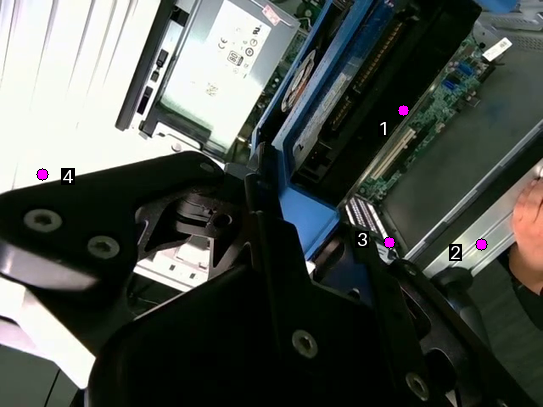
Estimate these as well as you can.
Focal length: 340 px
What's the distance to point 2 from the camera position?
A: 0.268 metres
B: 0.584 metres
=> B
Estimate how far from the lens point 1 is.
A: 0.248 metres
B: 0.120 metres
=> B
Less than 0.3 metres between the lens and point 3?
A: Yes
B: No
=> B
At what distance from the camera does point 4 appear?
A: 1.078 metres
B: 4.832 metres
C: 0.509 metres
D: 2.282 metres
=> C
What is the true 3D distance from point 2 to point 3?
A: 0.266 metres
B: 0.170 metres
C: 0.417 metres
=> A
